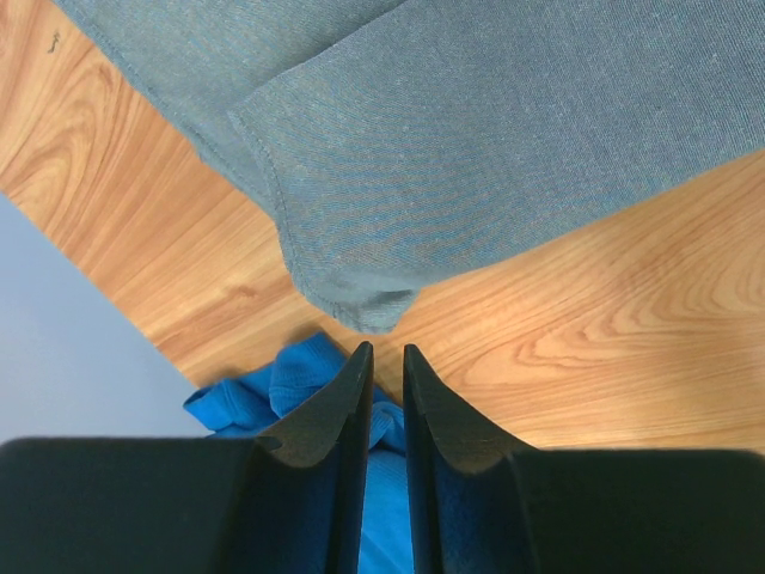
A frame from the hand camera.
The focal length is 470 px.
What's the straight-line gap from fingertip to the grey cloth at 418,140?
about 6.8 centimetres

